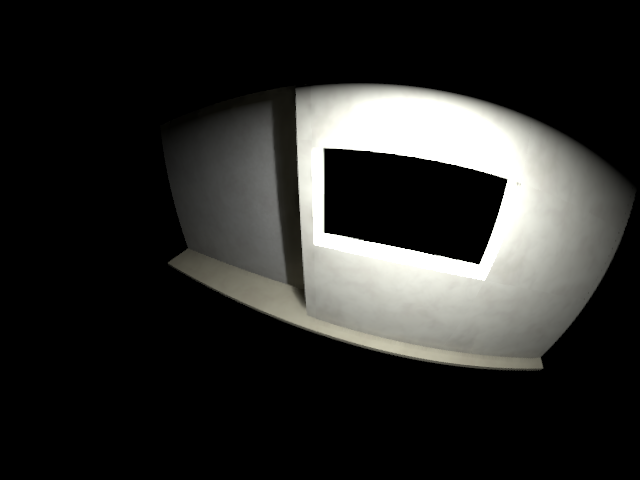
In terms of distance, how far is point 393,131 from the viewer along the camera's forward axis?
1.237 meters

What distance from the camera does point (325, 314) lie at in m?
2.421

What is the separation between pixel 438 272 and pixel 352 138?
4.220 feet

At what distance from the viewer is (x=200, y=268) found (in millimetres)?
3381

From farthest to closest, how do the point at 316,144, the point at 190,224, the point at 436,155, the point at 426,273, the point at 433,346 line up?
1. the point at 190,224
2. the point at 433,346
3. the point at 426,273
4. the point at 316,144
5. the point at 436,155

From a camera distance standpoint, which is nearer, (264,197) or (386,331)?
(386,331)

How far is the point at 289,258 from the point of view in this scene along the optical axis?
280.6cm

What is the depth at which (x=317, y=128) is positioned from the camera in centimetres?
142.8

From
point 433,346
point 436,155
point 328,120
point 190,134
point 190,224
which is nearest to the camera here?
point 436,155

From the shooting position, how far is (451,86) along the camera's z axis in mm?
914

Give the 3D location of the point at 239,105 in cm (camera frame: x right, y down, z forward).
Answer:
(-93.3, -155.9, 197.8)

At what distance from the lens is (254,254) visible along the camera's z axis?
3.069 metres

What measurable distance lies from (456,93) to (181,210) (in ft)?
14.218

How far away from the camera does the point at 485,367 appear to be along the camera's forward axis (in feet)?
5.401

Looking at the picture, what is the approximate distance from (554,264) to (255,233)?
3513mm

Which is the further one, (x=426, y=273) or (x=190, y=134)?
(x=190, y=134)

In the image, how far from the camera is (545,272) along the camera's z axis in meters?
1.101

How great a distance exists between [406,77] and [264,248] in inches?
102.93

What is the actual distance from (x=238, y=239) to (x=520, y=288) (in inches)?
141.61

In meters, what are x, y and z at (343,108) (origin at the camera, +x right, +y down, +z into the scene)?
(0.166, -0.926, 1.283)

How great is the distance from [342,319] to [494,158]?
220.1 centimetres

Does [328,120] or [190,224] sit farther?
[190,224]

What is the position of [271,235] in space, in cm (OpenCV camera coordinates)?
(-64.0, -5.9, 273.4)
